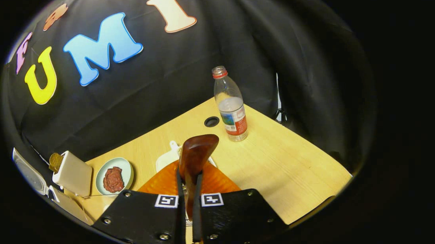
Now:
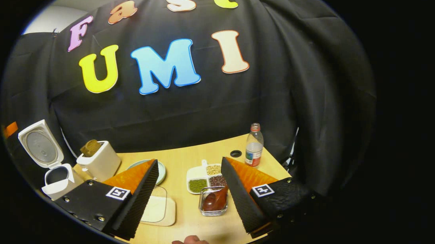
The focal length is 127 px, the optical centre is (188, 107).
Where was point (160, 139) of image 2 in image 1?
[123, 131]
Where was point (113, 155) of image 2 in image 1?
[80, 165]
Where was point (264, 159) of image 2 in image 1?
[251, 119]
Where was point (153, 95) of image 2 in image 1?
[95, 82]
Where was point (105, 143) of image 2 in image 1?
[66, 153]
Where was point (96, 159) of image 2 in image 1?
[62, 174]
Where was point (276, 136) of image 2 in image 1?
[255, 90]
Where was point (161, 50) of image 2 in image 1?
[92, 33]
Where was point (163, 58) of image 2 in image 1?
[96, 39]
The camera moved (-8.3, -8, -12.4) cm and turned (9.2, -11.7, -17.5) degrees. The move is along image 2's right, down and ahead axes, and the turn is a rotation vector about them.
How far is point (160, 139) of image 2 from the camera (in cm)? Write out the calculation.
Same point in image 1: (123, 131)
Lens distortion: too large to triangulate
Depth ≈ 75.6 cm
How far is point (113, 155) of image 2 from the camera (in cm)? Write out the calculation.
Same point in image 1: (80, 165)
Lens distortion: too large to triangulate
Depth ≈ 52.9 cm
